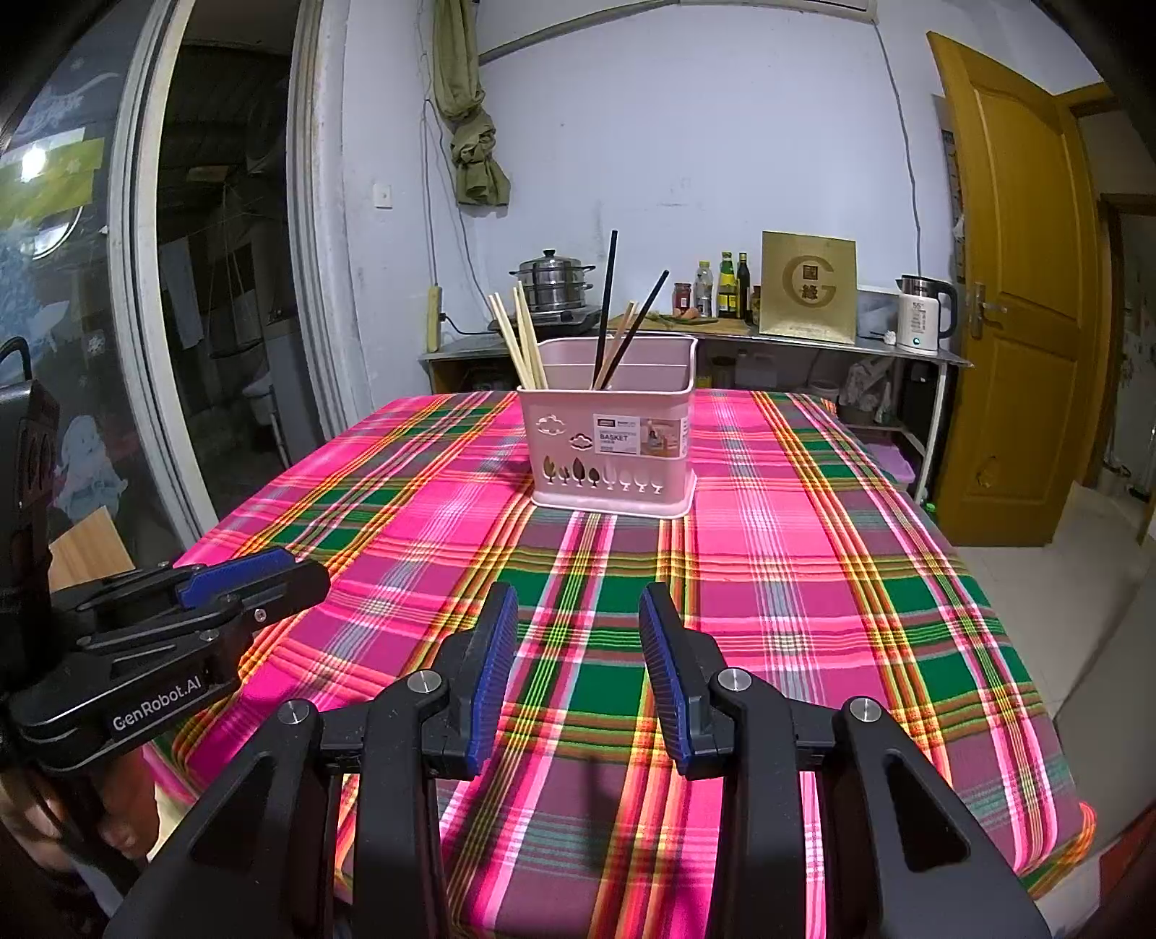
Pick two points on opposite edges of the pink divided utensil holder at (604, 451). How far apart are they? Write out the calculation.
Real size ≈ 13.8 cm
Opposite edges: (525, 425), (688, 426)
Size in pixels = √((688 - 525)² + (426 - 425)²) = 163 px
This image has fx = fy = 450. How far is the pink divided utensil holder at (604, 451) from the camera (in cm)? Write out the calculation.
Distance from the camera = focal length · real size / size in pixels = 450 · 13.8 / 163 = 38.1 cm
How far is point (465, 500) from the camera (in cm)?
42.8
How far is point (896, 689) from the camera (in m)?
0.18
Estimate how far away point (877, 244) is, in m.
1.21
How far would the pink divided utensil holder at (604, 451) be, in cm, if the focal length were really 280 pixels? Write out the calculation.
Distance from the camera = focal length · real size / size in pixels = 280 · 13.8 / 163 = 23.7 cm
